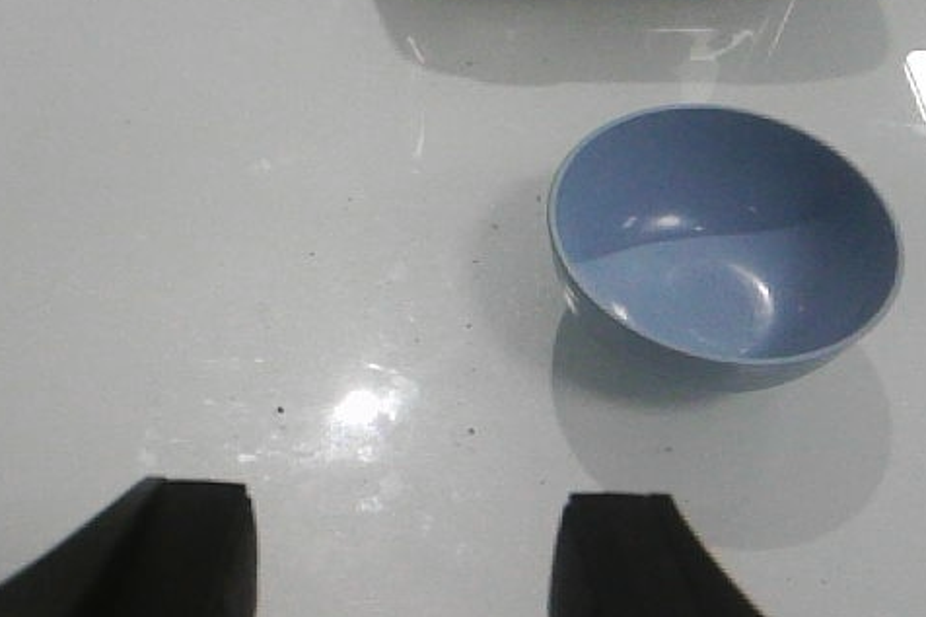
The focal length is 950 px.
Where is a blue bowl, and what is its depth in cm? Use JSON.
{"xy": [728, 250], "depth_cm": 43.3}
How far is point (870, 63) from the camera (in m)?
0.516
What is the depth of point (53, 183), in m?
0.462
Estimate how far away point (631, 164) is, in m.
0.423
